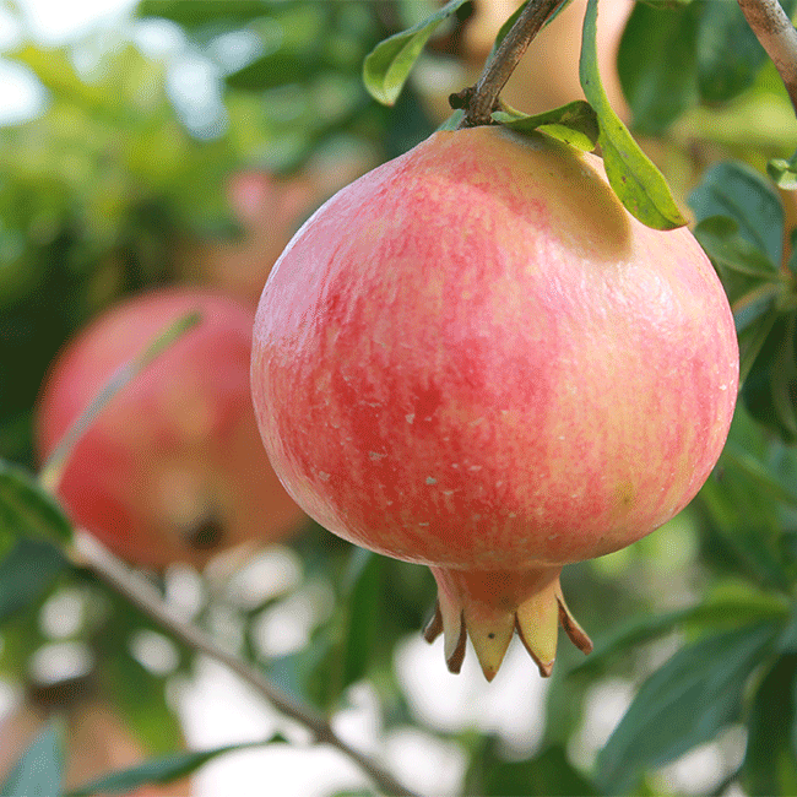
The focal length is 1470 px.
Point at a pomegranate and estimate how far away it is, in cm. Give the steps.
Pixel: (492, 377)
Endpoints: (418, 146), (585, 651)
Apparent span = √((585 - 418)² + (651 - 146)²) = 532 px
Real span ≈ 8.4 cm
Depth = focal length · real span / apparent span = 1470 · 8.4 / 532 = 23.2 cm
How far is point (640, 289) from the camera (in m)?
0.233
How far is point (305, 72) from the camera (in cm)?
47.4
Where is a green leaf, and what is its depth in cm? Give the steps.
Pixel: (686, 619)
Endpoints: (570, 673), (781, 600)
Apparent span = √((781 - 570)² + (673 - 600)²) = 223 px
Real span ≈ 5.5 cm
Depth = focal length · real span / apparent span = 1470 · 5.5 / 223 = 36.3 cm
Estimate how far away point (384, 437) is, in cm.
23.0
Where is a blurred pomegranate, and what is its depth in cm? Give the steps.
Pixel: (166, 433)
Endpoints: (129, 301), (200, 565)
Apparent span = √((200 - 129)² + (565 - 301)²) = 273 px
Real span ≈ 8.0 cm
Depth = focal length · real span / apparent span = 1470 · 8.0 / 273 = 43.1 cm
